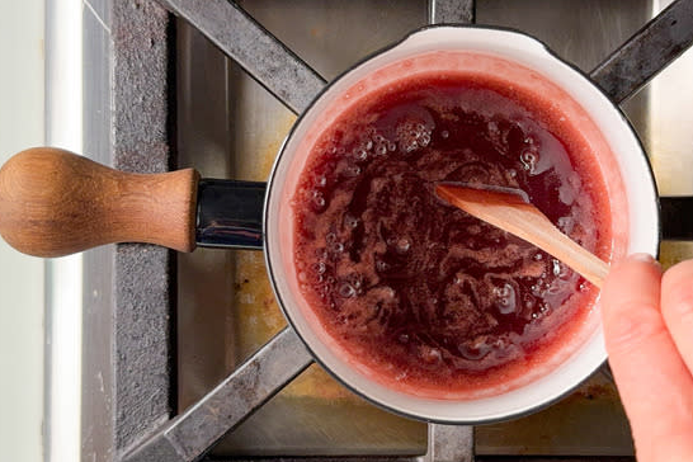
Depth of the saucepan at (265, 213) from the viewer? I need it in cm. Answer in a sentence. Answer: In camera coordinates, the saucepan at (265, 213) has a depth of 36.9cm.
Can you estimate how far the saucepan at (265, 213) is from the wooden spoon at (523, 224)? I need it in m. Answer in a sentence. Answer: The distance from the wooden spoon at (523, 224) to the saucepan at (265, 213) is 0.093m.
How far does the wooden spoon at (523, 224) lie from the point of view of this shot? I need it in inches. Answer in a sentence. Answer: Looking through the camera, the wooden spoon at (523, 224) is about 15.0in away.
